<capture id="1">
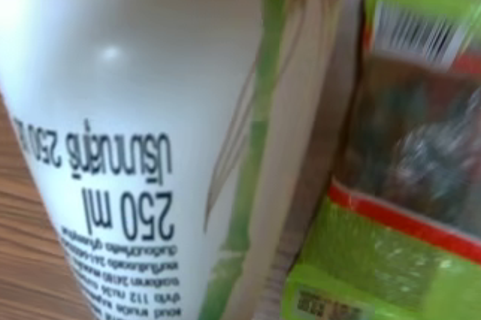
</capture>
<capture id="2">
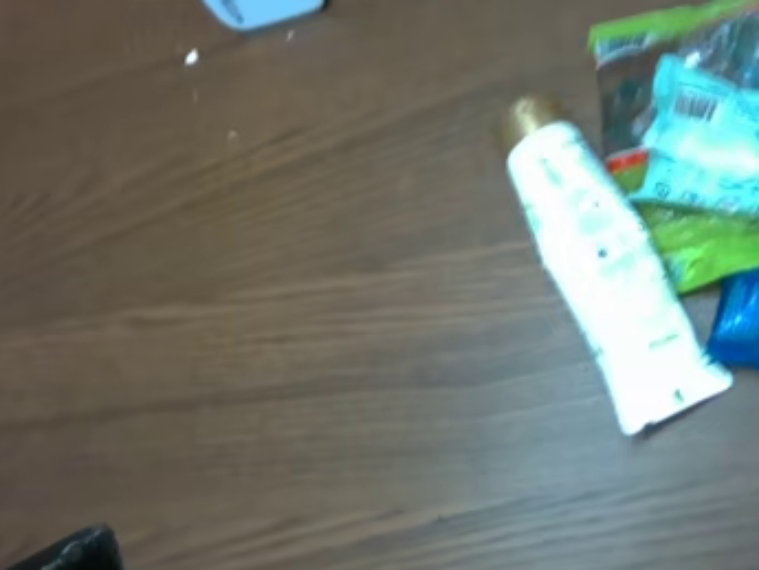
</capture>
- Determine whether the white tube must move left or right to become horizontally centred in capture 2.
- Left.
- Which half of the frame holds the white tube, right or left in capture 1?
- Left.
